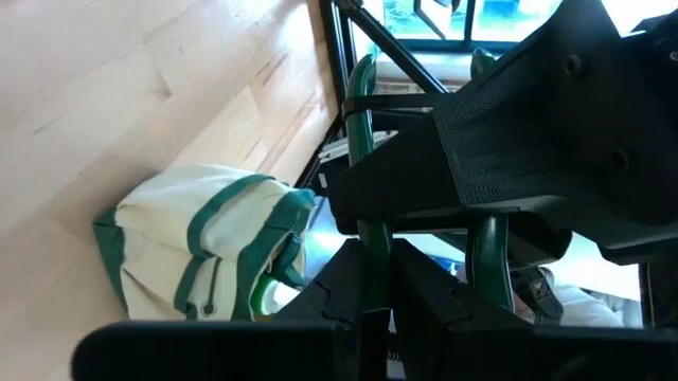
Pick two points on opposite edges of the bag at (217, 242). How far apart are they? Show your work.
Actual size ≈ 15.3 cm
Endpoints: (97, 240), (301, 244)
Size in the image = √((301 − 97)² + (244 − 240)²) = 204 px
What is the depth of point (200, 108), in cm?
32.8
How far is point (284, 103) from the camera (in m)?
0.469
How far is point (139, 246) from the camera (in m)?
0.242
